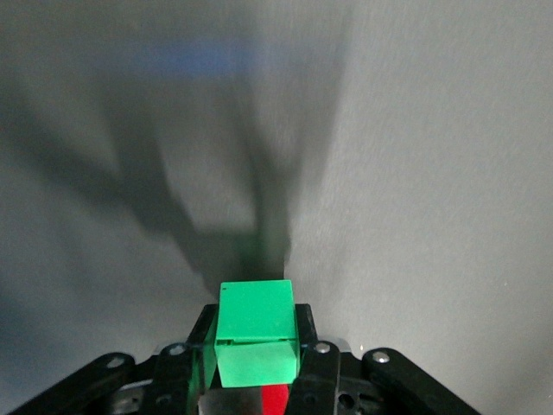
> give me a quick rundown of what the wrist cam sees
A black gripper comes in from the bottom edge with a green block between its fingers and a bit of red below. Behind it is a plain grey surface with dark branching shadows on the left and a faint blue glow near the top. Nothing else is visible on the surface.
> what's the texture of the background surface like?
Fine-grained, otherwise plain
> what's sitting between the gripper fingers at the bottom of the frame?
A green block is between the two black fingers, with a bit of something red just below it.
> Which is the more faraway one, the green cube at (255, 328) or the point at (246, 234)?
the point at (246, 234)
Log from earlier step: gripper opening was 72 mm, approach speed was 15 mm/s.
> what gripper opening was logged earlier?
72 mm
